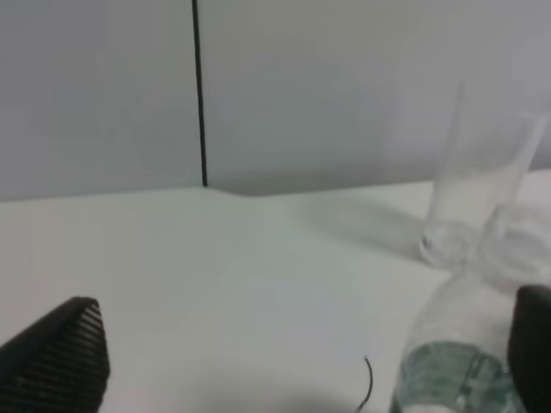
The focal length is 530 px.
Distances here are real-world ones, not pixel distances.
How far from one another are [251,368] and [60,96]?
295 mm

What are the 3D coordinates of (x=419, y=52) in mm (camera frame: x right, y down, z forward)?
(140, -150, 518)

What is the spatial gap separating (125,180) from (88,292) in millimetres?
161

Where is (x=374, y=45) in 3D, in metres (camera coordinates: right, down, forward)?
(0.094, -0.152, 0.504)

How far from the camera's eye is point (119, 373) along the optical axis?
321 mm

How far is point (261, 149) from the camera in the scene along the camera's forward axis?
0.536m

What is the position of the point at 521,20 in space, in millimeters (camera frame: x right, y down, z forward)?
(242, -183, 524)

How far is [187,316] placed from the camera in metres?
0.362

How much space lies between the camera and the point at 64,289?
381 mm

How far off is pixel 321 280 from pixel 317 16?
0.779 feet

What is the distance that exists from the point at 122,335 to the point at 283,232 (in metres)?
0.165

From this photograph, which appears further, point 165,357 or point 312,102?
point 312,102

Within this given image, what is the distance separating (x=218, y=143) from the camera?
20.55 inches

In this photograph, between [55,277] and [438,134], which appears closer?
[55,277]

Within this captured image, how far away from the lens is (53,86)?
1.507ft

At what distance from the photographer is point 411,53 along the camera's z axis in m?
0.517

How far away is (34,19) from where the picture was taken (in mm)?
425

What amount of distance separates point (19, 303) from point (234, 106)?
0.830ft

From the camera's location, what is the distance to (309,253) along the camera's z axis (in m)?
0.433

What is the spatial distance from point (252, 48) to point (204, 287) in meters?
0.223
